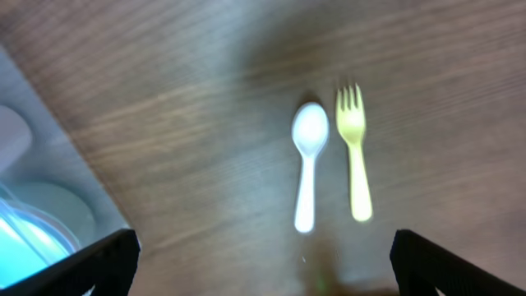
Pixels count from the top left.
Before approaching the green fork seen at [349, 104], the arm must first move seventy-nine millimetres to the right and six millimetres up.
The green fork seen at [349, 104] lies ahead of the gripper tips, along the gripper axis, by one hundred sixty-four millimetres.
